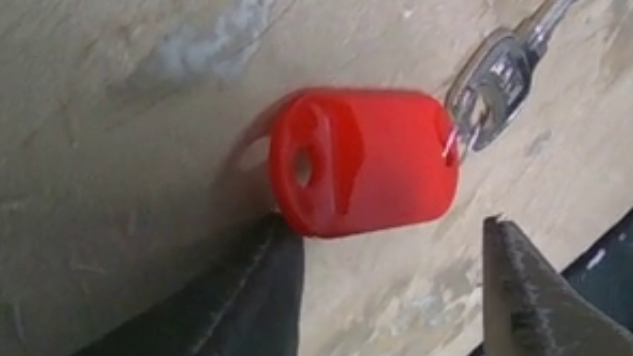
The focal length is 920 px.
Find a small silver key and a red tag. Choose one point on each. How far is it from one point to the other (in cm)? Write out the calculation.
Small silver key: at (490, 89), depth ≈ 18.3 cm
Red tag: at (365, 161), depth ≈ 14.2 cm
Offset across the image ≈ 2.4 cm
Depth offset = 18.3 − 14.2 = 4.1 cm
Distance = √(offset across the image² + depth offset²) = √(2.4² + 4.1²) = 4.8 cm
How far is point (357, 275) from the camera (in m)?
0.18
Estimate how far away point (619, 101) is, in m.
0.25
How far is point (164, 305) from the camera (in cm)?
10.2
